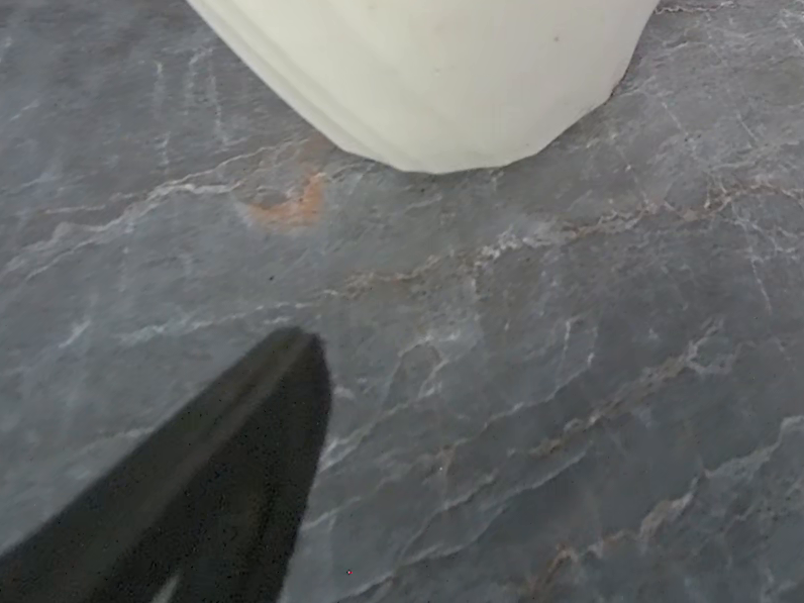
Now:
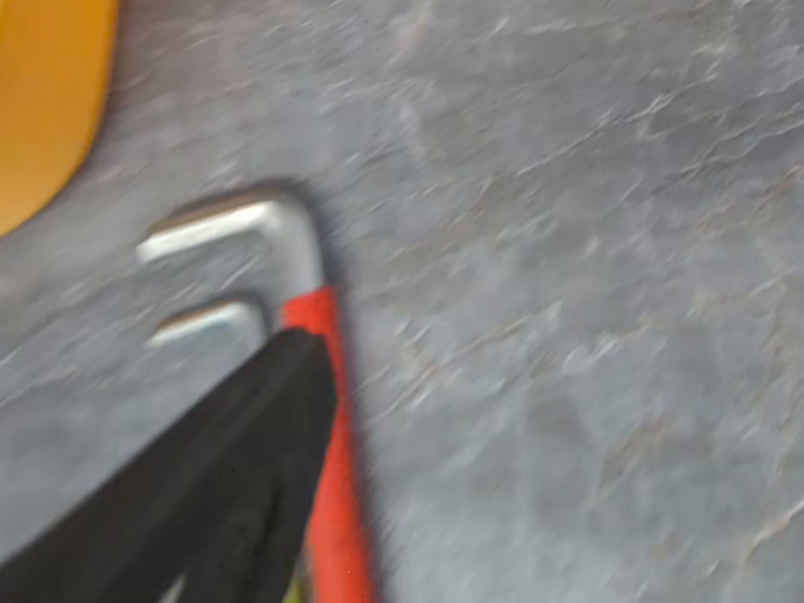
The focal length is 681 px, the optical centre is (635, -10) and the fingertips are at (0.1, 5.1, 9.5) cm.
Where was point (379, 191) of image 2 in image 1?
out of view
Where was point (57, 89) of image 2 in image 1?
out of view
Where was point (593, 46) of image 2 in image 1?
[235, 356]
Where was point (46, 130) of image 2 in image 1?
out of view
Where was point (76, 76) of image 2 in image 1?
out of view
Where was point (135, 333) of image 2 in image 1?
out of view
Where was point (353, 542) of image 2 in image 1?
out of view
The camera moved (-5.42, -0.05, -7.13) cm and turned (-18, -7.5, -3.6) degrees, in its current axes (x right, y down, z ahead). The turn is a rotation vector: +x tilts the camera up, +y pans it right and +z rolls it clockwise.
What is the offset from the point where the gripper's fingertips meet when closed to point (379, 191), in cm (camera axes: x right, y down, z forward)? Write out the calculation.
Match in image 1: out of view, so can't triangulate
Depth by eye ≈ 22.4 cm
Right of the camera ≈ -8.4 cm
Down from the camera ≈ 6.2 cm
From the fingertips = (right, down, depth) - fingertips = (-8.4, 6.2, 22.4) - (0.1, 5.1, 9.5) = (-8.5, 1.1, 12.9) cm
Between the fingers? no
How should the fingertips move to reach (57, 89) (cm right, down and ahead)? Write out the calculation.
Match in image 1: out of view, so can't triangulate
Depth by eye ≈ 19.8 cm
Right of the camera ≈ -16.9 cm
Down from the camera ≈ 2.7 cm
From the fingertips = (right, down, depth) - fingertips = (-16.9, 2.7, 19.8) - (0.1, 5.1, 9.5) = (-17.0, -2.4, 10.3) cm
Between the fingers? no
